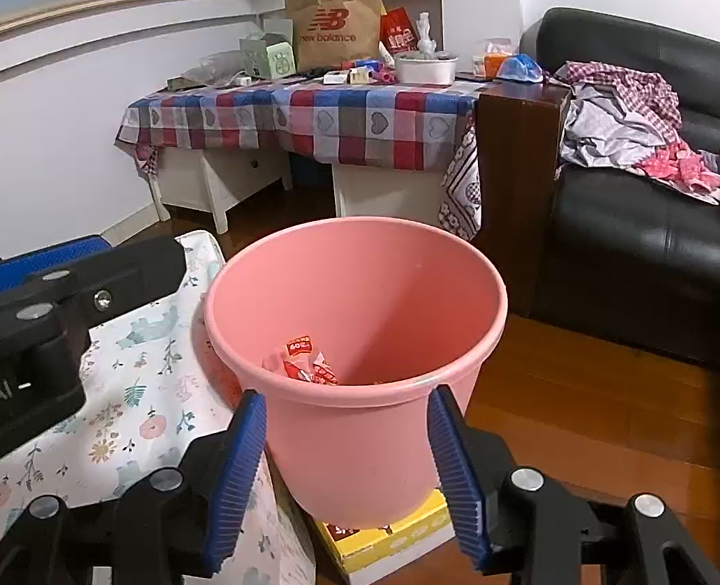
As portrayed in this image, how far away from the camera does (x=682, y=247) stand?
0.694 metres

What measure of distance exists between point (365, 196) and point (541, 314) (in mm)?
562

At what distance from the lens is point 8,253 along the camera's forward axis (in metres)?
1.094

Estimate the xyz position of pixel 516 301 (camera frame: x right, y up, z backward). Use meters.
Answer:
(0.383, -0.022, -1.005)

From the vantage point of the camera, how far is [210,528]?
0.064m

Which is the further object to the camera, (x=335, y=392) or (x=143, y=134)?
(x=143, y=134)

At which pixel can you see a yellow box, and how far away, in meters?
[393, 533], 0.370 meters

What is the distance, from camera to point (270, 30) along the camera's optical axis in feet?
4.188

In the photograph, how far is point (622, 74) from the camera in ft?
2.998

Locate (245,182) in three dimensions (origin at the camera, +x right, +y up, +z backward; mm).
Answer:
(-433, 418, -1553)

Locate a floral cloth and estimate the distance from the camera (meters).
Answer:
(135, 421), 0.256 meters

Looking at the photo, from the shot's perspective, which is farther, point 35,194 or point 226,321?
point 35,194

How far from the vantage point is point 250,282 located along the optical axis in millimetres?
352

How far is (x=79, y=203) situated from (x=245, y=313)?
4.583 ft

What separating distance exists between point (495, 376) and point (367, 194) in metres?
0.592

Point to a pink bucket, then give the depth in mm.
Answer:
(355, 316), 439 mm

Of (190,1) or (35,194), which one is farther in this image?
(190,1)

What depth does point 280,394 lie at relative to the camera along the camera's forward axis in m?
0.233

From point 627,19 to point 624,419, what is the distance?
1.165 meters

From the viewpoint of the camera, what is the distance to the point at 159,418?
25.7 cm
